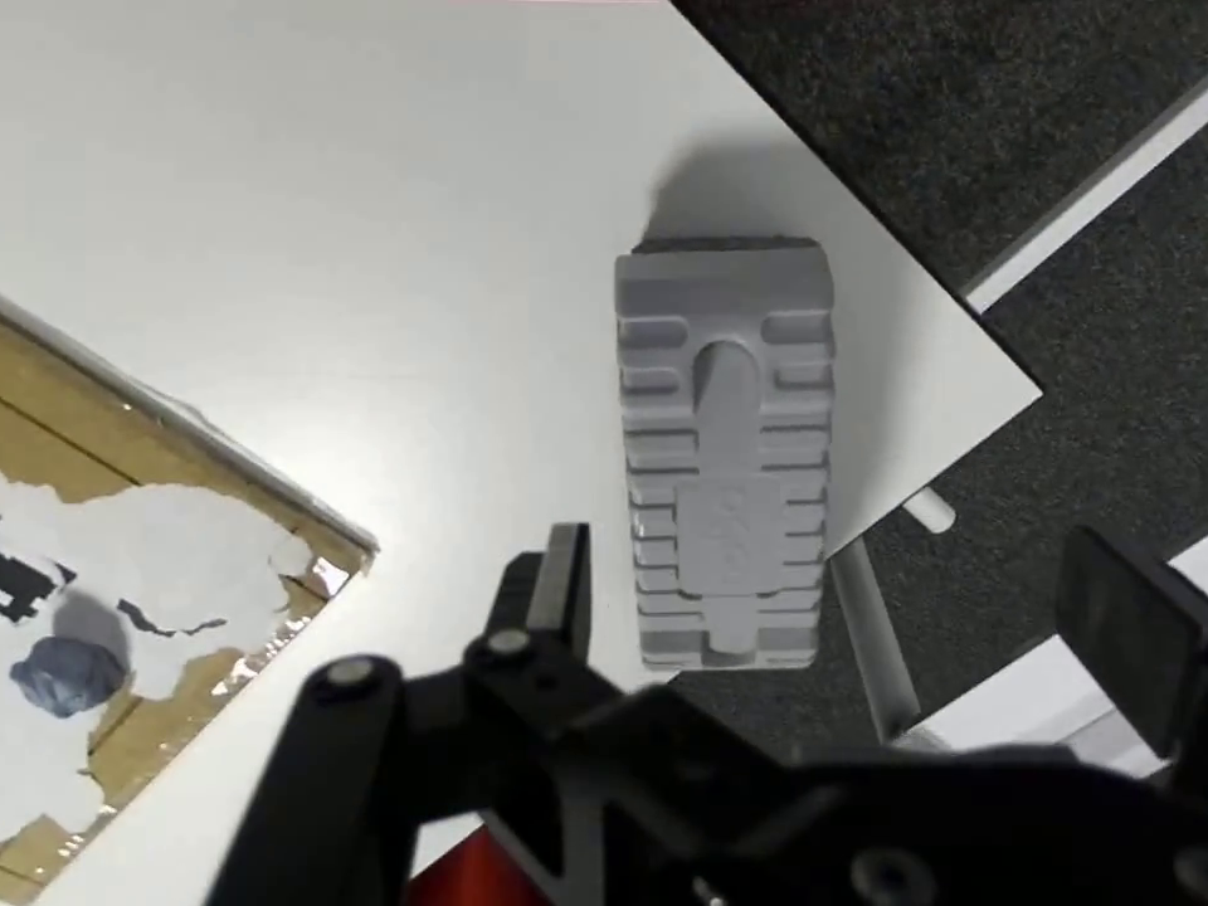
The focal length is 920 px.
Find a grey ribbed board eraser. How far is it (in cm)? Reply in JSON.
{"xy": [722, 300], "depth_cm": 21.2}
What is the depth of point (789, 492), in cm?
22.6
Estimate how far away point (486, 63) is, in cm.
22.6
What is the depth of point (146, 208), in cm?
24.4
